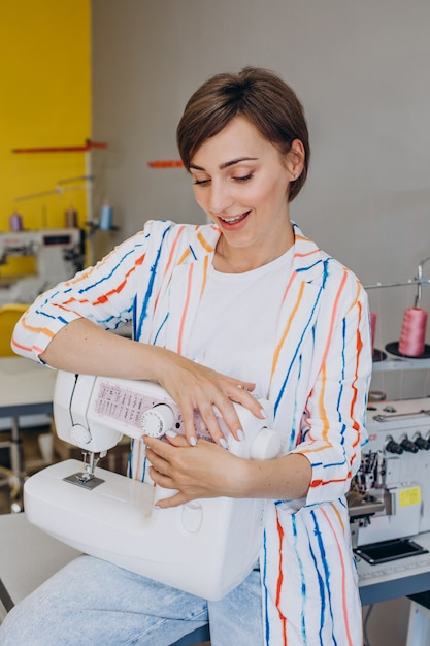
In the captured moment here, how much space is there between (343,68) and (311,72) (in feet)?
0.63

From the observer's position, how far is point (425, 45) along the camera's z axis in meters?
2.10

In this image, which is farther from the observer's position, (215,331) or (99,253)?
(99,253)

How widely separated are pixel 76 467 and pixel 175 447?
362 millimetres

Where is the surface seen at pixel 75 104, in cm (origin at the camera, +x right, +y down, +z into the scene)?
(-101, -159, 535)

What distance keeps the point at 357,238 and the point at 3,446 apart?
94.7 inches

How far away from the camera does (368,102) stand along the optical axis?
2.36 m

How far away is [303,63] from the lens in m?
2.69

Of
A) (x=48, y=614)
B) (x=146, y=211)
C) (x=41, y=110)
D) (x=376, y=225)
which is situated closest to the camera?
(x=48, y=614)

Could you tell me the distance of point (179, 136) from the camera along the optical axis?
1.32 meters

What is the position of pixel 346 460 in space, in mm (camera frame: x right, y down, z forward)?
(227, 237, 1261)

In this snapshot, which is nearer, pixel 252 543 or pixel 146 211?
pixel 252 543

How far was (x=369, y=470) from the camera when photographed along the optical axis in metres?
1.62

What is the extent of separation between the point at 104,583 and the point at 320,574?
38 cm

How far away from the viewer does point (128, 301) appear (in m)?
1.48

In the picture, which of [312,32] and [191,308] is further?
[312,32]

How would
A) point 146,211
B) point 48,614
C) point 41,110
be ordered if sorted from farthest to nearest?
1. point 41,110
2. point 146,211
3. point 48,614

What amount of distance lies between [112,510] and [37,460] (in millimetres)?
2723

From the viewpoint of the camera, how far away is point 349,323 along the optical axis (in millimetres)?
1322

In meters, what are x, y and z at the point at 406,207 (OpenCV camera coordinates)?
(0.58, -0.35, 2.21)

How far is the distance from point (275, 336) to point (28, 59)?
4.48m

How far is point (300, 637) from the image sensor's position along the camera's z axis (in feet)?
4.17

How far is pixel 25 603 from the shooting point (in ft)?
4.12
